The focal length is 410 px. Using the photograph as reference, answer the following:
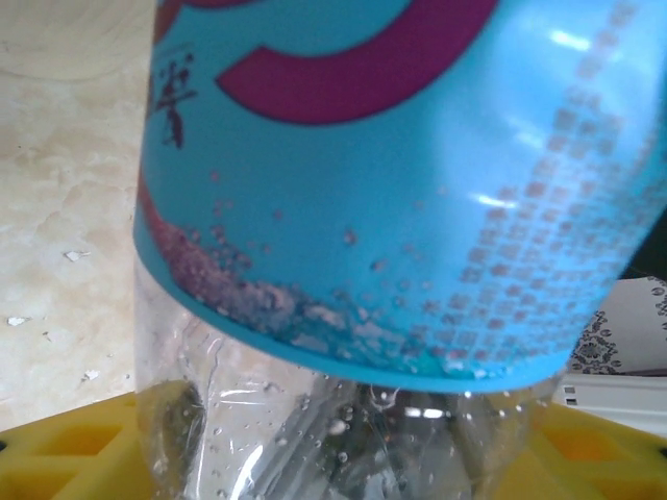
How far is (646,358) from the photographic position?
562 mm

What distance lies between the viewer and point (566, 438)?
7.1cm

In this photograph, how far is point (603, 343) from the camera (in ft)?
1.96

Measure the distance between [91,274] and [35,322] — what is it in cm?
4.4

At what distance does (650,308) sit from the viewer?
0.57 m

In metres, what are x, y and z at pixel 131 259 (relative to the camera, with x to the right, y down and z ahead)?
(-0.142, 0.005, 0.299)

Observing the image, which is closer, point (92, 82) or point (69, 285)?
point (69, 285)

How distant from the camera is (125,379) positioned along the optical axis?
276mm

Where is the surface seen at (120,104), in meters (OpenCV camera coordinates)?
(-0.163, -0.118, 0.322)

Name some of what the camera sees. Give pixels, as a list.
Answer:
- blue-labelled bottle (396, 188)

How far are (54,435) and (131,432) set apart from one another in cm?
1.2

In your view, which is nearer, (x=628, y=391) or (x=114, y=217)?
(x=114, y=217)

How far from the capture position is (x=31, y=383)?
234mm

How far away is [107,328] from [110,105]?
0.562 feet

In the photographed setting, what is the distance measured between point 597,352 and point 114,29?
2.278ft

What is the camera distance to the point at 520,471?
6.6cm

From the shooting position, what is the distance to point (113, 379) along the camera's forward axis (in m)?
0.27

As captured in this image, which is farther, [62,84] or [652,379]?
[652,379]
